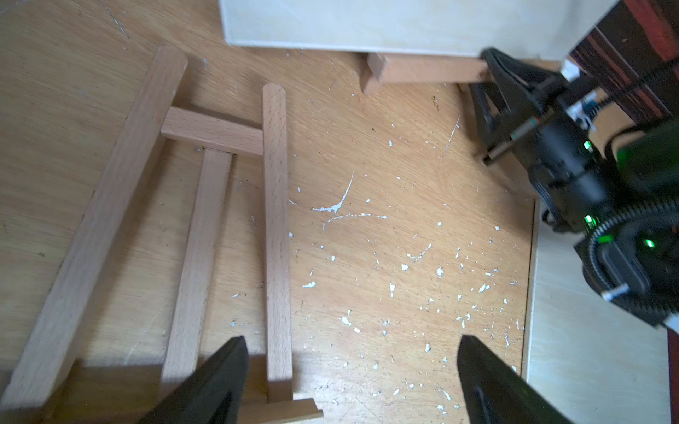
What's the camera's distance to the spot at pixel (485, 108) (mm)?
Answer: About 281 millimetres.
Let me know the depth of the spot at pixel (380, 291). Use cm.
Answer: About 24.8 centimetres.
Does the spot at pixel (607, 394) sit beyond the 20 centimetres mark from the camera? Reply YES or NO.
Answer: YES.
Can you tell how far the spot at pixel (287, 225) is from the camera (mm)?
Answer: About 186 millimetres.
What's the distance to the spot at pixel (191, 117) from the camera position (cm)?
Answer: About 16.6 centimetres.
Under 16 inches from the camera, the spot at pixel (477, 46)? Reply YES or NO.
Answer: YES.
